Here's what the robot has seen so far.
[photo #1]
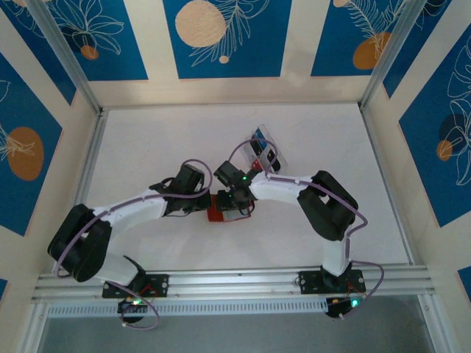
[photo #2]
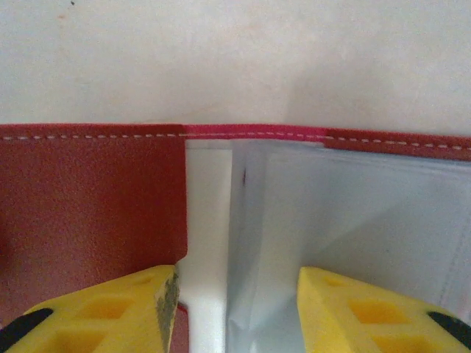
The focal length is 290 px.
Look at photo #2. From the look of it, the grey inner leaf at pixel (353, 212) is 8.8 cm from the camera.
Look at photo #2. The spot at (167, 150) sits 9.3 cm from the camera.
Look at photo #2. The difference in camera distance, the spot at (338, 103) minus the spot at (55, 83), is -2.8 cm.
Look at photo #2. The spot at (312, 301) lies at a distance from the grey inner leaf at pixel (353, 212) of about 2.9 cm.
